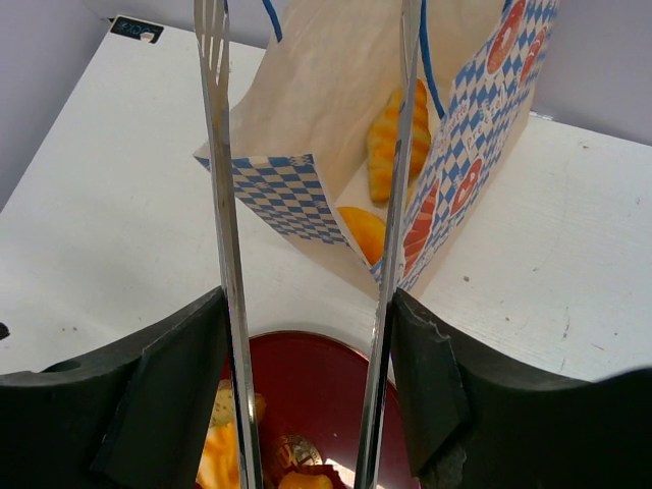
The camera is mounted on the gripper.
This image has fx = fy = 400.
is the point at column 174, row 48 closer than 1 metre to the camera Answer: yes
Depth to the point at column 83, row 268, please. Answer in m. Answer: The camera is 0.584 metres from the point at column 83, row 268.
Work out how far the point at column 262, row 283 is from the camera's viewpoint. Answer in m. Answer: 0.509 metres, roughly.
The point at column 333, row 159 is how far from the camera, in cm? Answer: The depth is 44.6 centimetres.
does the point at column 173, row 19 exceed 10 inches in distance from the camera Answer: yes
